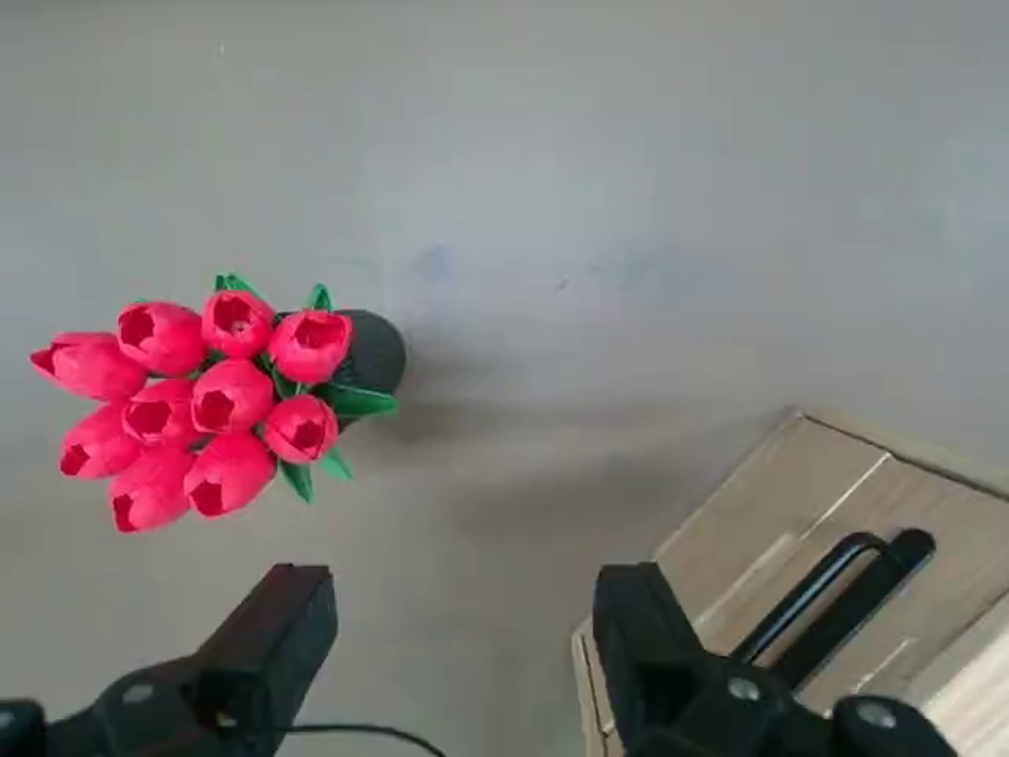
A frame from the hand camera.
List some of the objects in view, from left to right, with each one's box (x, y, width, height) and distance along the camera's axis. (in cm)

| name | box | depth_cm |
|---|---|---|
| red tulip bouquet | [32, 274, 373, 259] | 25.7 |
| black vase | [333, 309, 74, 122] | 47.5 |
| wooden box | [572, 412, 437, 345] | 30.6 |

